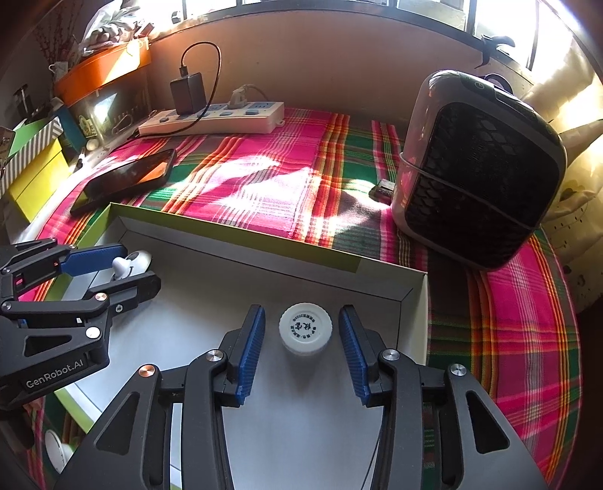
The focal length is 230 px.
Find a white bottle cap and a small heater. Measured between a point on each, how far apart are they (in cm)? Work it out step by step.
White bottle cap: pixel (304, 327), depth ≈ 11.0 cm
Small heater: pixel (482, 169), depth ≈ 9.8 cm
Offset in the image plane ≈ 13.5 cm
Depth offset = 11.0 - 9.8 = 1.2 cm
Straight-line distance = sqrt(offset in the image plane^2 + depth offset^2) = sqrt(13.5^2 + 1.2^2) = 13.6 cm
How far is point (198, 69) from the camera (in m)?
0.342
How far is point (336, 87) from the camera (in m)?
0.330
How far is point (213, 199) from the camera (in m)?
0.197
